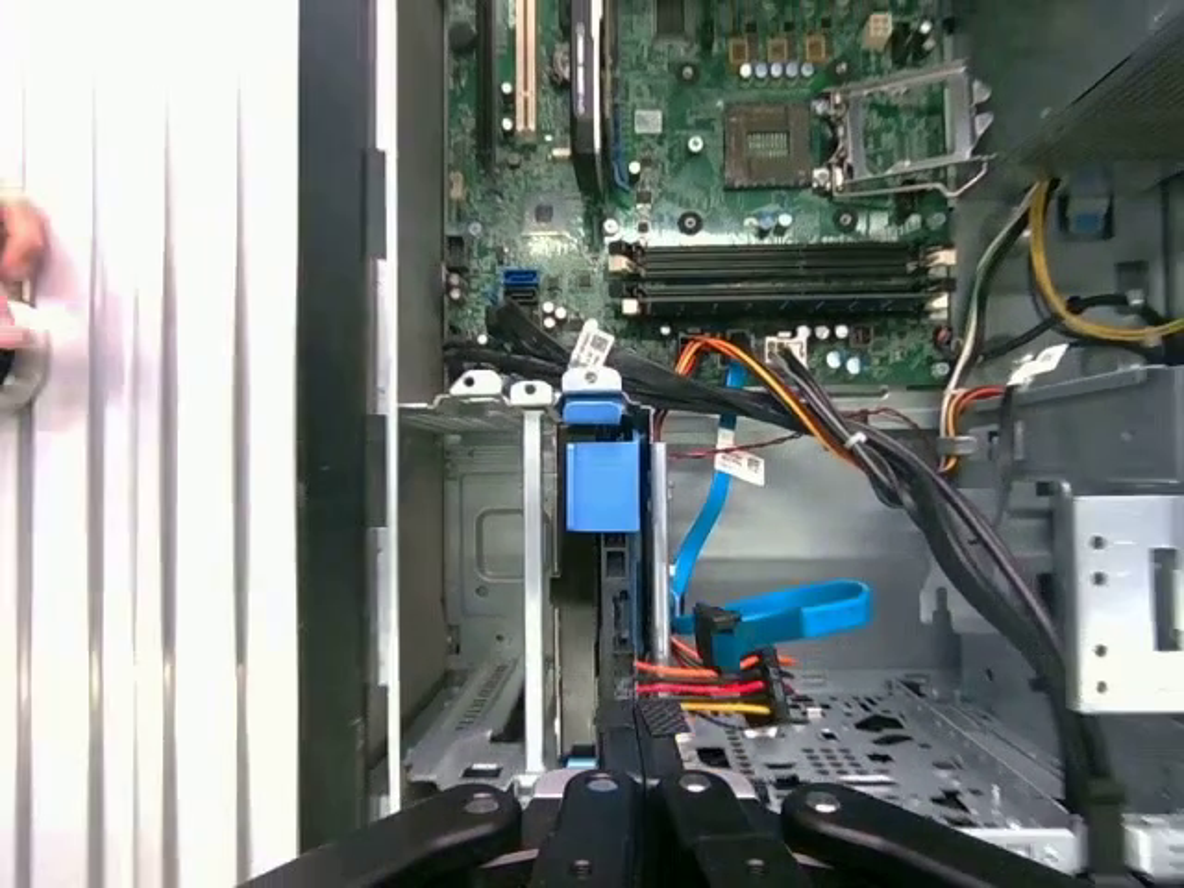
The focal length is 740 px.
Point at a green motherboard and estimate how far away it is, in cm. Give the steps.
Pixel: (713, 143)
Edge pixels: (448, 193), (937, 193)
Apparent span = 937 - 448 = 489 px
Actual span ≈ 23.6 cm
Depth = focal length * actual span / apparent span = 740 * 23.6 / 489 = 35.7 cm
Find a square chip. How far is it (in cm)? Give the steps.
Pixel: (766, 137)
Edge pixels: (726, 146), (809, 146)
Apparent span = 809 - 726 = 83 px
Actual span ≈ 4.0 cm
Depth = focal length * actual span / apparent span = 740 * 4.0 / 83 = 35.7 cm
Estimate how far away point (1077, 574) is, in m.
0.20
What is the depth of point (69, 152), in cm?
39.2
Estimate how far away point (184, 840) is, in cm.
37.5
